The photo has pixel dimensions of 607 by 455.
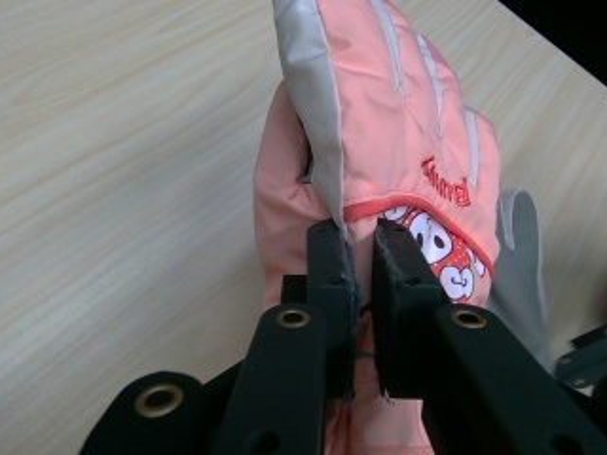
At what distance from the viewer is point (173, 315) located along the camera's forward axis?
0.20 metres

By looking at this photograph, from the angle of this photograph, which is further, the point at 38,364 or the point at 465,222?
the point at 38,364

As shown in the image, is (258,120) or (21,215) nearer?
(21,215)

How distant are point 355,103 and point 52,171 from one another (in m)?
0.19

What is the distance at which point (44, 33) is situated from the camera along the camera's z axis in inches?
10.12

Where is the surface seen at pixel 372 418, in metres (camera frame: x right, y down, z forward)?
(0.016, 0.043, 0.092)

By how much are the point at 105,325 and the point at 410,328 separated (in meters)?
0.16

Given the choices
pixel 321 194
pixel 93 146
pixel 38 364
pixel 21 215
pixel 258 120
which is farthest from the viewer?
pixel 258 120

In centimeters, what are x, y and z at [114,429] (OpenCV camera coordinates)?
(-2.4, 2.6, 5.3)

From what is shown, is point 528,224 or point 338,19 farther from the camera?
point 528,224

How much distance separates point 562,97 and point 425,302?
388 millimetres

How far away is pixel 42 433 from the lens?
0.563ft

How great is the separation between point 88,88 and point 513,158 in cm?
30.2

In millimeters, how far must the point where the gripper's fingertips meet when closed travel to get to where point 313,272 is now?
31

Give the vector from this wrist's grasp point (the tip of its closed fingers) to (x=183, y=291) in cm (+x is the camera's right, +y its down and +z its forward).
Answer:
(-7.4, 2.5, 9.7)

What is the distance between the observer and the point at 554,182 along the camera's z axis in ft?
1.04

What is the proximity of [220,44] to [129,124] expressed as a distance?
0.09 meters

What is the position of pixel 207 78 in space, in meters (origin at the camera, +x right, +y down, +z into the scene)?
(-0.063, -0.098, 0.273)

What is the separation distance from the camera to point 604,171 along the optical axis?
0.34 m

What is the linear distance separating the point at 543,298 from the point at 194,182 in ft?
0.76

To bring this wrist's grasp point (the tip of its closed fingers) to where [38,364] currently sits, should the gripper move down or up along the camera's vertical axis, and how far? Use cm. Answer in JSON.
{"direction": "down", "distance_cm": 5.2}

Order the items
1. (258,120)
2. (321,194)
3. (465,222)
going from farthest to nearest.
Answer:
1. (258,120)
2. (465,222)
3. (321,194)

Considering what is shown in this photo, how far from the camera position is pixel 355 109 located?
10.4 centimetres

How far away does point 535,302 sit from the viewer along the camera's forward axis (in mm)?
260

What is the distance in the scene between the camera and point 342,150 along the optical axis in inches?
3.88

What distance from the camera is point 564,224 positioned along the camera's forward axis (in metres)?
0.30

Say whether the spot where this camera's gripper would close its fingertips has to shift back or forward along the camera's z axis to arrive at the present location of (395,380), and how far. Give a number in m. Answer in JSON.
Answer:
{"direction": "back", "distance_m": 0.032}
